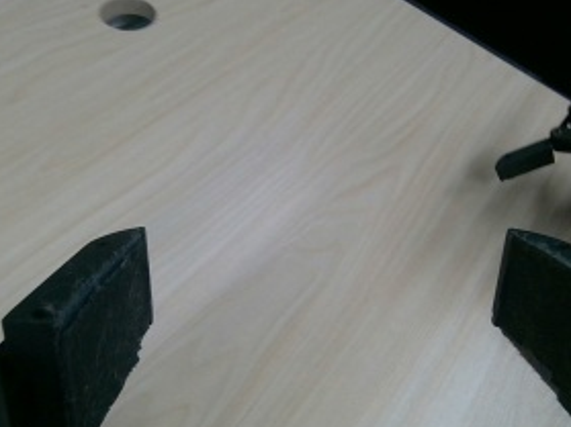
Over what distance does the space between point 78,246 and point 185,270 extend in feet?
0.227

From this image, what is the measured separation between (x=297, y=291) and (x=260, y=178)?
3.61 inches

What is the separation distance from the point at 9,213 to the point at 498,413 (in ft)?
1.088

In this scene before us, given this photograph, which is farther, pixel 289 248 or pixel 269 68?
pixel 269 68

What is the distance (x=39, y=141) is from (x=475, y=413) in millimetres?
341

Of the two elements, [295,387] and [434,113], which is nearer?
[295,387]

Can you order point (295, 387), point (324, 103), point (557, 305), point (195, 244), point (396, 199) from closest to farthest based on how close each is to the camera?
point (557, 305)
point (295, 387)
point (195, 244)
point (396, 199)
point (324, 103)

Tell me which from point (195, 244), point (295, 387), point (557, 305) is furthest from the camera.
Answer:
point (195, 244)

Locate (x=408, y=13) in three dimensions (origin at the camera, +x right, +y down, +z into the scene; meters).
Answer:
(0.132, -0.216, 0.482)

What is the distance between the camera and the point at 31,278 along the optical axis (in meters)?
0.264

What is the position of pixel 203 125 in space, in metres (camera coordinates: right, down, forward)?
(-0.064, -0.069, 0.350)

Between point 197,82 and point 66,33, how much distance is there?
0.120 m

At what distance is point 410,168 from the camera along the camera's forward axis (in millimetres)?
364

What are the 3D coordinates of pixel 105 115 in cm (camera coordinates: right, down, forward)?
(-13.7, -7.5, 33.8)

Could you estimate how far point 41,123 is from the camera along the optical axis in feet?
1.063

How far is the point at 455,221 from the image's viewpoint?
1.123 feet

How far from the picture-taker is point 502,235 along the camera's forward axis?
1.126ft

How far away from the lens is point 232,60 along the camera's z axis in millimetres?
396

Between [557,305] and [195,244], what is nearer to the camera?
[557,305]

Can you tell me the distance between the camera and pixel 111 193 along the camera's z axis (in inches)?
11.97

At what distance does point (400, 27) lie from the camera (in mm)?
465

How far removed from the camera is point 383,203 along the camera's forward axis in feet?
1.115

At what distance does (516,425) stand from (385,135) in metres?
0.233
